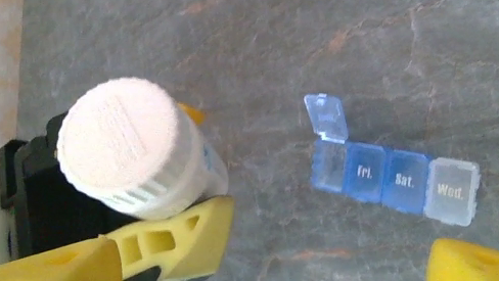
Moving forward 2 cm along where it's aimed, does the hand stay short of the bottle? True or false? true
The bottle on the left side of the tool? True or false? true
